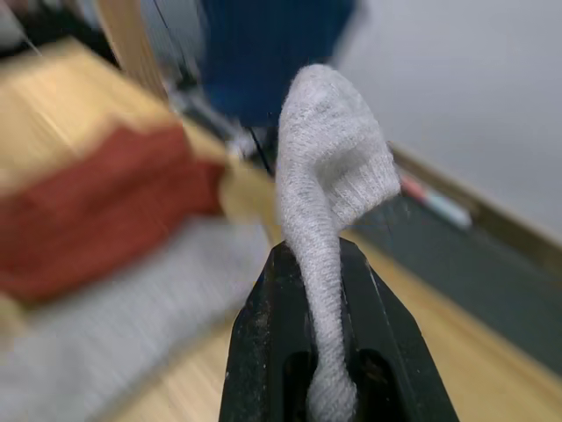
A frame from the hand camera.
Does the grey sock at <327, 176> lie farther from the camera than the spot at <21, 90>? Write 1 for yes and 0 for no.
0

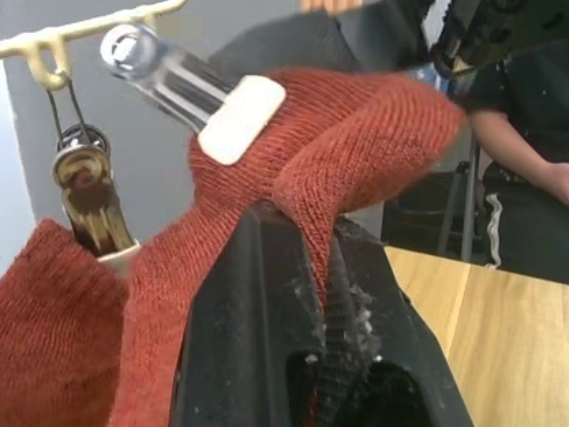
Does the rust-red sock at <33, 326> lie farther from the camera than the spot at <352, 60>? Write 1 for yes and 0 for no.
0

